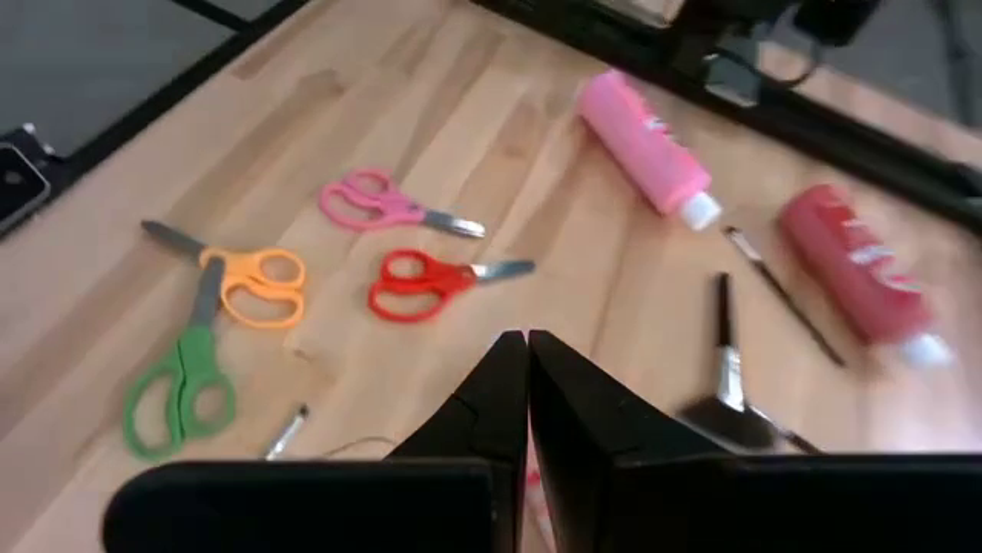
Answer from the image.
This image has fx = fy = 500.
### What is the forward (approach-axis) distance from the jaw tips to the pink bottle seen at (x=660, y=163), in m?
0.326 metres

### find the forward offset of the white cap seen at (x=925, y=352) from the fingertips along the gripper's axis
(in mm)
234 millimetres

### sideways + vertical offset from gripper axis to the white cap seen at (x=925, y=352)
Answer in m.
right by 0.319 metres / down by 0.132 metres

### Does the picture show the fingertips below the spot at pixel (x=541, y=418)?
no

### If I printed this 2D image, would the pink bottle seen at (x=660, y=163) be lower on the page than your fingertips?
no

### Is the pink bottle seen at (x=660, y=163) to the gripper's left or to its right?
right

